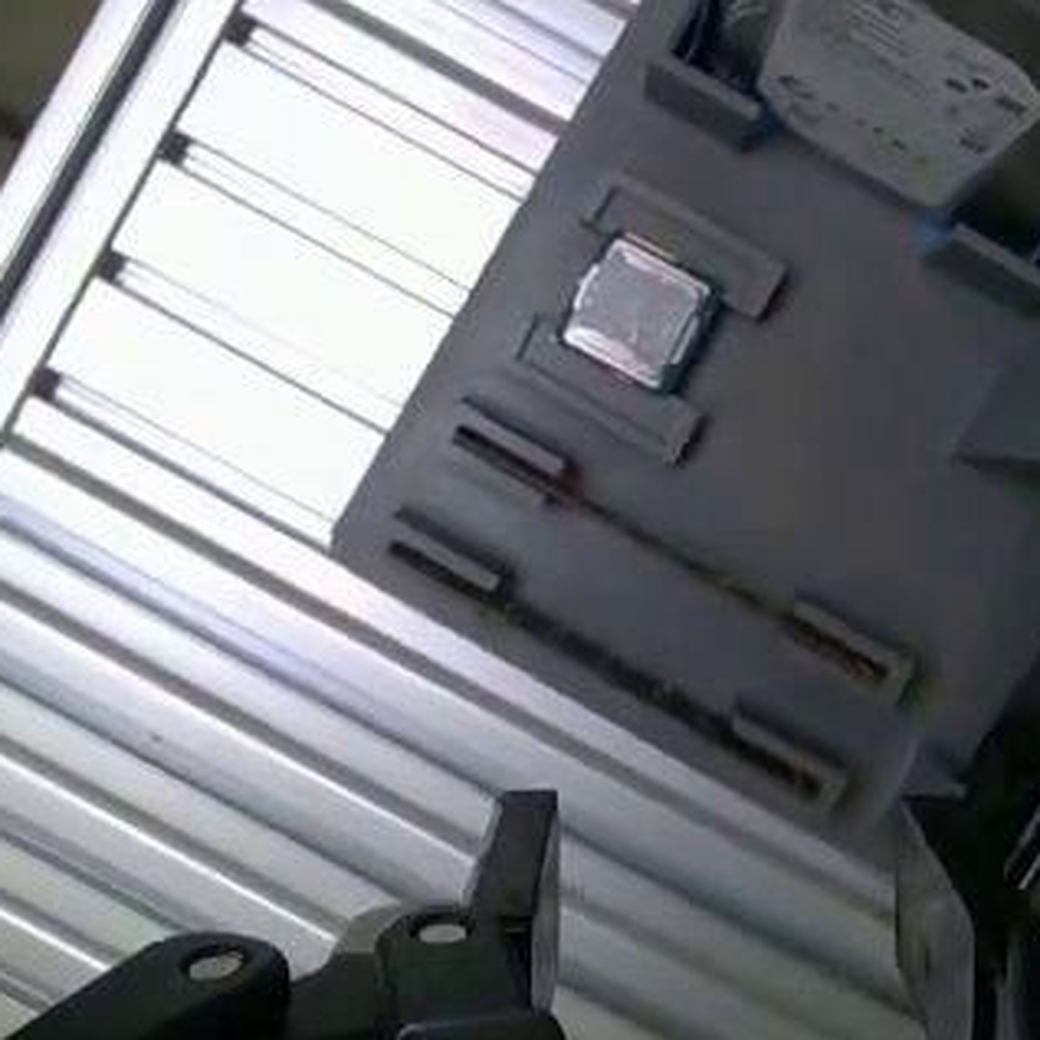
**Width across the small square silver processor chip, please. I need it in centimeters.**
3.4

